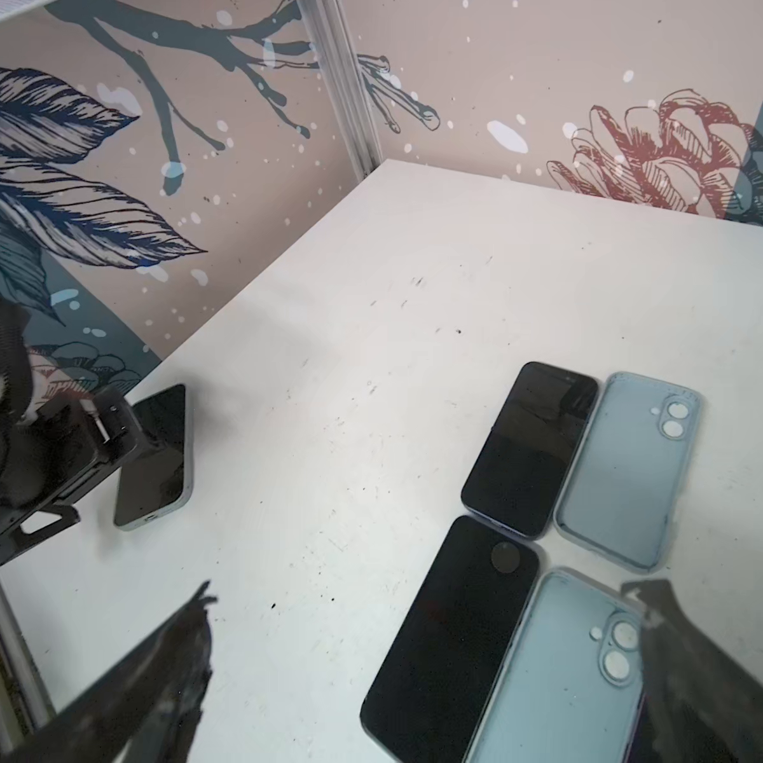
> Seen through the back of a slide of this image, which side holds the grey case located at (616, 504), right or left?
left
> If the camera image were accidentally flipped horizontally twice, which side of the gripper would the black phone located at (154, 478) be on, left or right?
left
